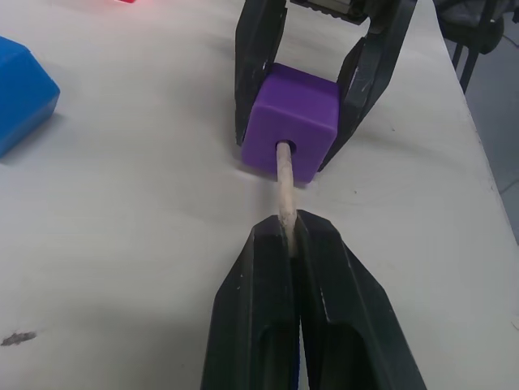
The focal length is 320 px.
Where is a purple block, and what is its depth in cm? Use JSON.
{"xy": [296, 105], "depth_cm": 11.2}
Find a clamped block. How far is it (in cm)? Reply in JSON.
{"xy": [366, 71], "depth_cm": 11.5}
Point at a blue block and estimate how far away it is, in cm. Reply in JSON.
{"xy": [29, 93], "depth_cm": 10.5}
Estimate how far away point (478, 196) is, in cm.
15.2
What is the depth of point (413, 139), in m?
0.17
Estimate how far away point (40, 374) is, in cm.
8.2
